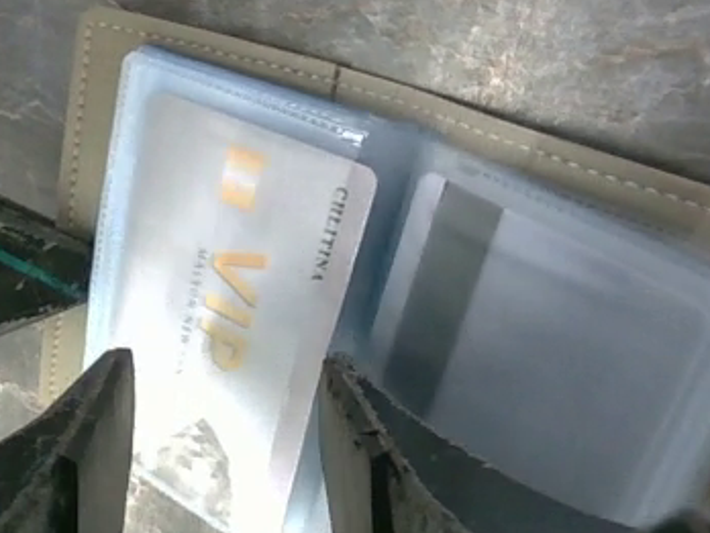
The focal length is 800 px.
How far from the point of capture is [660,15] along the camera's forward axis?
0.136 m

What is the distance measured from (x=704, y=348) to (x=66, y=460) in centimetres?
9.1

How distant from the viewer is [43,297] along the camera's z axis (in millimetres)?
176

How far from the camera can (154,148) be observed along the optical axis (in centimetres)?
16.2

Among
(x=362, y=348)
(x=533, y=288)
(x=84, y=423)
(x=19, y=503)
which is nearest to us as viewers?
(x=19, y=503)

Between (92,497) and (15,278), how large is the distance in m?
0.092

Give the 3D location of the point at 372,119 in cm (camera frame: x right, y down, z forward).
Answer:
(0.3, -2.6, 14.7)

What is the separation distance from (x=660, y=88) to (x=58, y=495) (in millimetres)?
112

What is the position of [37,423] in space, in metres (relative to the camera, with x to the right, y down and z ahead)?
(-0.043, 0.021, 0.103)

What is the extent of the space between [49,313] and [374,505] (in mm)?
118

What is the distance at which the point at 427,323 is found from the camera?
0.478 ft

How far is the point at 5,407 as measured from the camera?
23.1 cm

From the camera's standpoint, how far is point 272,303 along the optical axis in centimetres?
15.5

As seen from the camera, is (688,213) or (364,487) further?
(688,213)

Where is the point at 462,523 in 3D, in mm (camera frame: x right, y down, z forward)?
(10, 24, 76)

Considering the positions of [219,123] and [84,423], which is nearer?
[84,423]

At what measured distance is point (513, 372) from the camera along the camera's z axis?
0.138 meters

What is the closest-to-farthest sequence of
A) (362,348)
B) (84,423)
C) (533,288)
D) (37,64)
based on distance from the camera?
(84,423) → (533,288) → (362,348) → (37,64)

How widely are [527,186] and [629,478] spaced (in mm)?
49

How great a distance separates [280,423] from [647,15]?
3.84 inches

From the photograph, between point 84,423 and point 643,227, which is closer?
point 84,423

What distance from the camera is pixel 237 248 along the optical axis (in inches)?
6.15

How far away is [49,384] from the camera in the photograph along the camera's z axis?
0.219 meters
